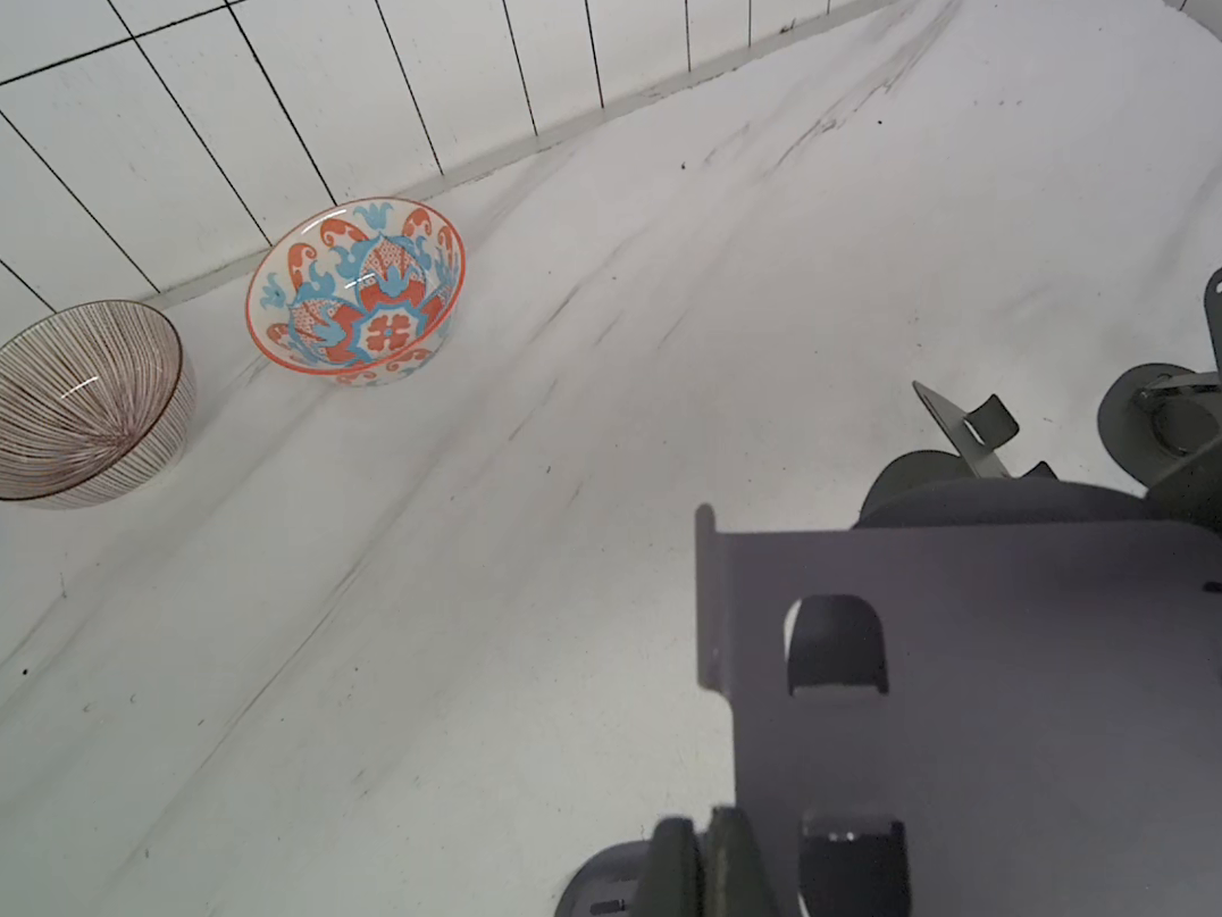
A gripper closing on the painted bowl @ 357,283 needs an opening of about 0.110 meters.
